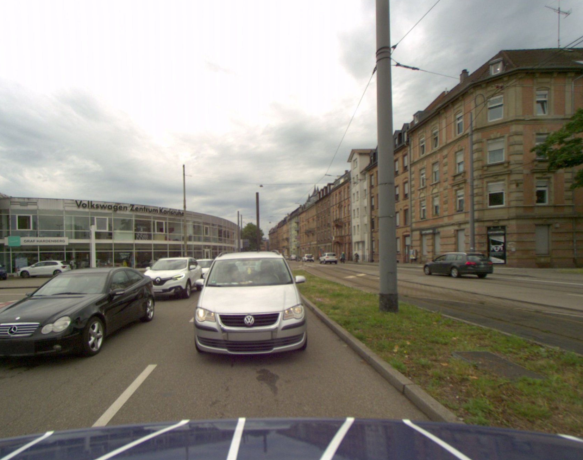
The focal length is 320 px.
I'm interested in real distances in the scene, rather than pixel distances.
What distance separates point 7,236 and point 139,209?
12234 millimetres

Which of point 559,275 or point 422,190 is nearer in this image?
point 559,275

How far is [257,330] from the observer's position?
433cm

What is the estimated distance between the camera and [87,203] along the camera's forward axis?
28.9m

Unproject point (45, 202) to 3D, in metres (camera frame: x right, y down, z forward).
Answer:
(-22.95, -2.60, 26.86)

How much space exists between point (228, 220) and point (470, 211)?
32737mm

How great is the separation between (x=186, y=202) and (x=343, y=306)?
3182cm

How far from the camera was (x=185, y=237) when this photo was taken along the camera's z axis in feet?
121

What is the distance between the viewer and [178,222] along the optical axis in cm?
3719

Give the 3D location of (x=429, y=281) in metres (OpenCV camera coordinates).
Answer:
(7.26, 2.89, 18.71)

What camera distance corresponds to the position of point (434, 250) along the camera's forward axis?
36.1 metres

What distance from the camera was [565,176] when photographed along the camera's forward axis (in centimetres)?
2935

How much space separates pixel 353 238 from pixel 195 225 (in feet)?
89.0

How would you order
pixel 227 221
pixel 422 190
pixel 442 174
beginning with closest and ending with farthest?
pixel 442 174, pixel 422 190, pixel 227 221

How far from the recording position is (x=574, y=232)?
2916 cm

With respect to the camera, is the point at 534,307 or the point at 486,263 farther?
the point at 486,263

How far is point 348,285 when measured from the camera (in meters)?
16.5

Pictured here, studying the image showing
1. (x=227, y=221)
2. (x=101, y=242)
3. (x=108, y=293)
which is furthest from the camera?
(x=227, y=221)

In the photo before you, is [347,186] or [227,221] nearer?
[227,221]

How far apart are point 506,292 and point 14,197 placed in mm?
35713

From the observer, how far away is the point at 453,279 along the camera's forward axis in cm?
2026

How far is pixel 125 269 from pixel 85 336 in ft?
99.2

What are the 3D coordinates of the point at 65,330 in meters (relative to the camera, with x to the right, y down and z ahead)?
(-3.23, 1.42, 4.01)
